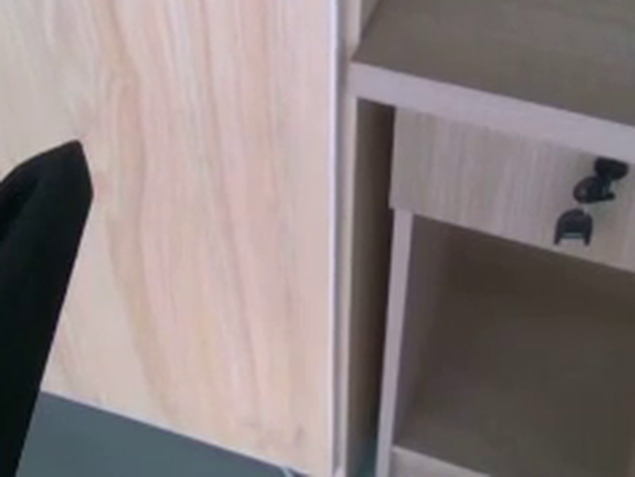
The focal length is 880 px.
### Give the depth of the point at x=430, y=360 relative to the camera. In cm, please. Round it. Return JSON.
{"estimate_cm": 108}

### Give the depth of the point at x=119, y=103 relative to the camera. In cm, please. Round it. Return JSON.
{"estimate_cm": 66}

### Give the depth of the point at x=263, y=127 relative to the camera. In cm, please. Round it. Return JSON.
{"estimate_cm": 63}

